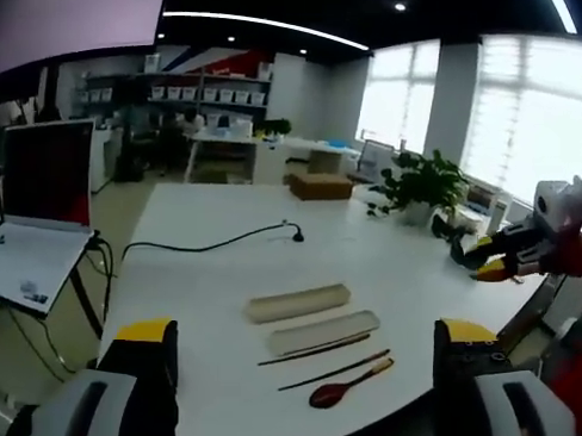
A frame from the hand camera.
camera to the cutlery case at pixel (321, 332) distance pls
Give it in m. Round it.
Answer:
0.47 m.
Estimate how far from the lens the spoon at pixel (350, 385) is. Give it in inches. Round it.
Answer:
14 in.
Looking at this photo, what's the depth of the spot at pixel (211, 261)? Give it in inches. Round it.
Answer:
25 in.
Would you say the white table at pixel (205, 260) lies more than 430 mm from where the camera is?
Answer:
Yes.
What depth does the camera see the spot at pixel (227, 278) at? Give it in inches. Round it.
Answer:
23 in.
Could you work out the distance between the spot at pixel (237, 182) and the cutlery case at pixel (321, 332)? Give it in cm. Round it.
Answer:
306 cm.
